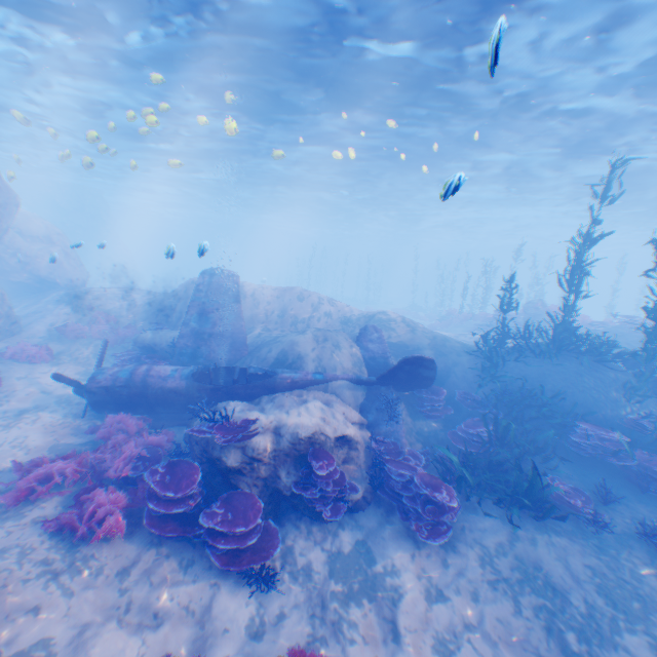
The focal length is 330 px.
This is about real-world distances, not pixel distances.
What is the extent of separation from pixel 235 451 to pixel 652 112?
73.1 feet

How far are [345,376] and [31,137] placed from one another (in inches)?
1330

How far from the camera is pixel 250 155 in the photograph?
25.9 m

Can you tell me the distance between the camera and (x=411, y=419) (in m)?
10.5

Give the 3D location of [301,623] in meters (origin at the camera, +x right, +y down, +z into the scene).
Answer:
(-0.47, 5.07, 5.64)

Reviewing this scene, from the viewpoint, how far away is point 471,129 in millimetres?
18203

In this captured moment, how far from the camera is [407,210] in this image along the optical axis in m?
41.4

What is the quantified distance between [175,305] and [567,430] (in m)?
17.0

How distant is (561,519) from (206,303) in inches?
521

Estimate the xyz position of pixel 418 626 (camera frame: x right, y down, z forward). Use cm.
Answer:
(161, 533, 588)

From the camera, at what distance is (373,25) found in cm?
1128

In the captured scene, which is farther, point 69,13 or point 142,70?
point 142,70

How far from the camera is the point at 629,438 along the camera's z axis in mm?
9188

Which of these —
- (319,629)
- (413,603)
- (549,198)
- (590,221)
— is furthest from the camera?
(549,198)

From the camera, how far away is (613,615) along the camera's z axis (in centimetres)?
586

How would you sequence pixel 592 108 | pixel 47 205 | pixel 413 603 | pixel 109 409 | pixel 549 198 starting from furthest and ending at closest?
pixel 47 205 → pixel 549 198 → pixel 592 108 → pixel 109 409 → pixel 413 603

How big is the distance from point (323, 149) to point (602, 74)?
50.5 feet

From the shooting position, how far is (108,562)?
5801 mm

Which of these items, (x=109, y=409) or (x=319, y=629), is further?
(x=109, y=409)

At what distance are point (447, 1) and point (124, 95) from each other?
55.9 feet

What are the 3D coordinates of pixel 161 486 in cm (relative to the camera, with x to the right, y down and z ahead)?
(-334, 316, 658)

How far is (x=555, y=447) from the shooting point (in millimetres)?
9641

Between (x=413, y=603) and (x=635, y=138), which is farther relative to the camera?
(x=635, y=138)
